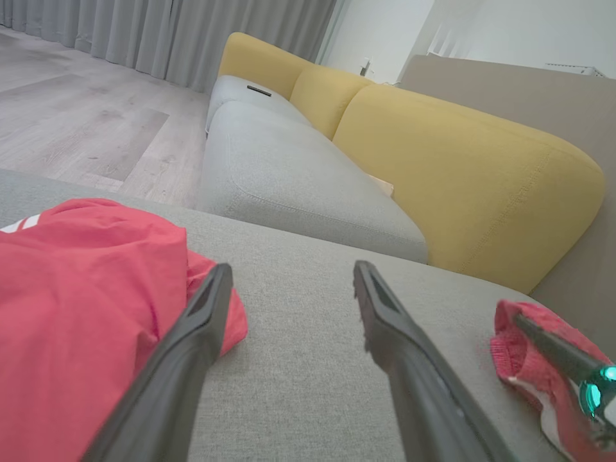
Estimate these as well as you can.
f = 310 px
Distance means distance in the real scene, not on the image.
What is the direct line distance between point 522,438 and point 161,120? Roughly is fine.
The distance is about 2.2 meters.
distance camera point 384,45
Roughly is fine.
About 2.1 meters.
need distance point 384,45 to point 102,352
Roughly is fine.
Around 2.4 meters, point to point.
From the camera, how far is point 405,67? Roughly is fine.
About 1.8 meters from the camera.
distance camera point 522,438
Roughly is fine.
0.3 meters.
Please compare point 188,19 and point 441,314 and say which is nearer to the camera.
Should be point 441,314.
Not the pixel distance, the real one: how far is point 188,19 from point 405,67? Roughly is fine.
Roughly 2.4 meters in a straight line.
